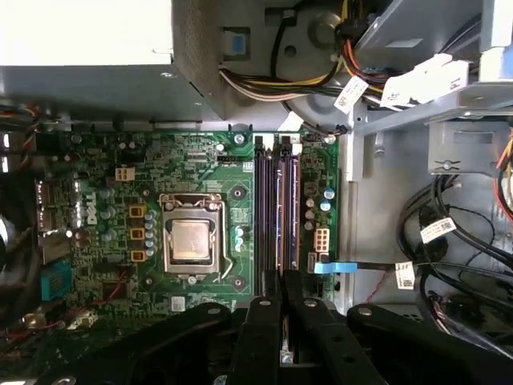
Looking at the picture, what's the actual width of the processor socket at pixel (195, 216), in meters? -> roughly 0.048 m
